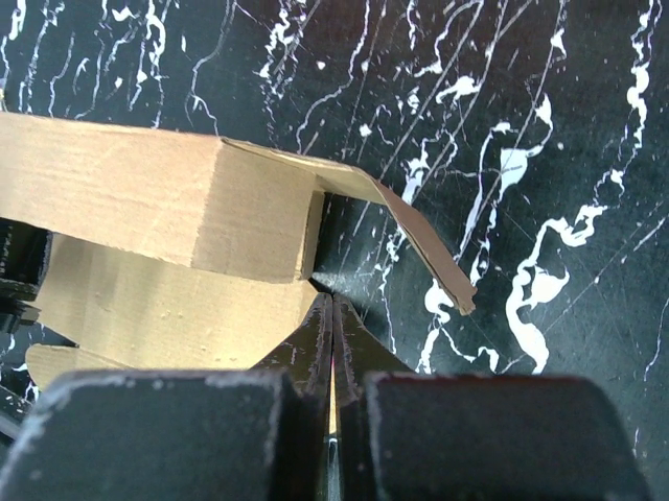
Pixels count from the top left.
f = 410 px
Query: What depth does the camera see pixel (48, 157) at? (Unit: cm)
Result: about 17.7 cm
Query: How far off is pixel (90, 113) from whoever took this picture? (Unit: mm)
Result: about 296 mm
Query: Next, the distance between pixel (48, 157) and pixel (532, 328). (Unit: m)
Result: about 0.237 m
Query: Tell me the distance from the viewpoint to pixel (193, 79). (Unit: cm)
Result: about 26.6 cm
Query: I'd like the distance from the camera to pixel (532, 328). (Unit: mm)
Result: about 200 mm
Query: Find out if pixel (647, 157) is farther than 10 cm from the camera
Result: yes
